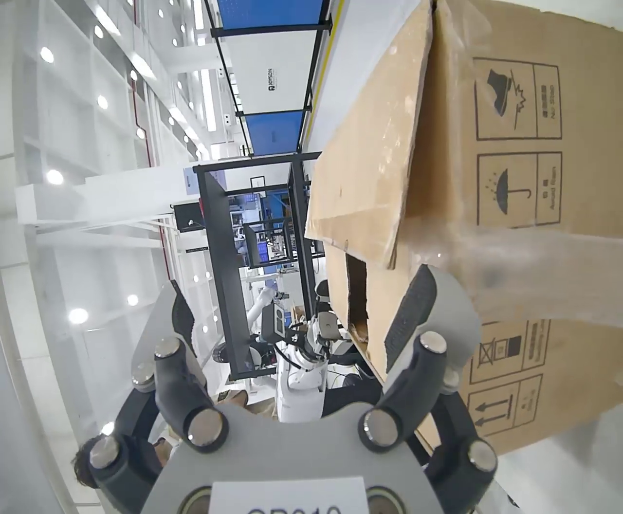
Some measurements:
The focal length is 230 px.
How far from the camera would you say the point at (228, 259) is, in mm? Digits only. 923
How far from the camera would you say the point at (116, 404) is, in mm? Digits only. 3341
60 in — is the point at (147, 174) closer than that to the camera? Nope.
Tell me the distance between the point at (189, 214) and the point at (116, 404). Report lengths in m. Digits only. 3.117
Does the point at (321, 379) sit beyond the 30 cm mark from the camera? Yep.
